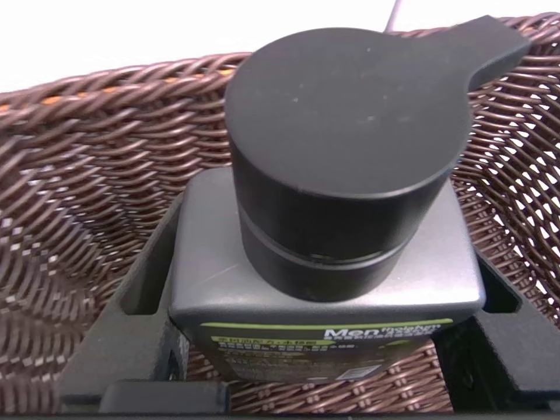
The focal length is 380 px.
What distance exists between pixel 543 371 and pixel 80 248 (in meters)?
0.177

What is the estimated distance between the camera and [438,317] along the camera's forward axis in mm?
76

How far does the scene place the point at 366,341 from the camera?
88mm

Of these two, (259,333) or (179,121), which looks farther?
(179,121)

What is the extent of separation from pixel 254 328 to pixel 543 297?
0.199 meters

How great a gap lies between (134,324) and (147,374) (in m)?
0.013

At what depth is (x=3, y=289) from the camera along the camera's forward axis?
0.131 meters

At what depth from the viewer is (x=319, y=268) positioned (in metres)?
0.060

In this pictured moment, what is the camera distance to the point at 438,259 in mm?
78

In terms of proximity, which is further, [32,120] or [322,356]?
[32,120]

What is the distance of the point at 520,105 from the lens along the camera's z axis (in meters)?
0.194

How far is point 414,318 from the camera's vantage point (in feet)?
0.252

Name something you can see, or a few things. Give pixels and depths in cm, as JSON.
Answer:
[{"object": "woven floor", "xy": [14, 210], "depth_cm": 13.9}, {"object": "black square bottle", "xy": [317, 280], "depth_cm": 6.5}]

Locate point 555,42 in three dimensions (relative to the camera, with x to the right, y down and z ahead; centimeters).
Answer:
(12.3, -7.5, 17.0)

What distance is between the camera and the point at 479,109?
0.649 feet

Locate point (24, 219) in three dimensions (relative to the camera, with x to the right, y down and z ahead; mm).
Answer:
(-100, 4, 144)

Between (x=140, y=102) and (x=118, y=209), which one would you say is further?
(x=118, y=209)

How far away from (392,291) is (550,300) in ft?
0.600
